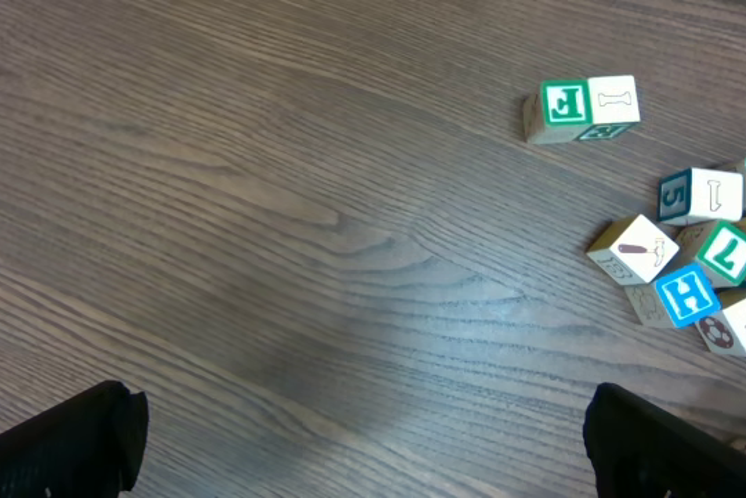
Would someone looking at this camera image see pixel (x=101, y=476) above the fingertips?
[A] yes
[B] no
B
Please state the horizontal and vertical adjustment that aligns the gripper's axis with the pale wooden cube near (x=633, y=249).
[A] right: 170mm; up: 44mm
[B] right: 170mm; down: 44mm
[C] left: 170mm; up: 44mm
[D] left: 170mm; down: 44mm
B
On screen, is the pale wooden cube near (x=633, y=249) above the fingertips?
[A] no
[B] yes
B
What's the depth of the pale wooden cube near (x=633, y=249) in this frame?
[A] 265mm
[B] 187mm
A
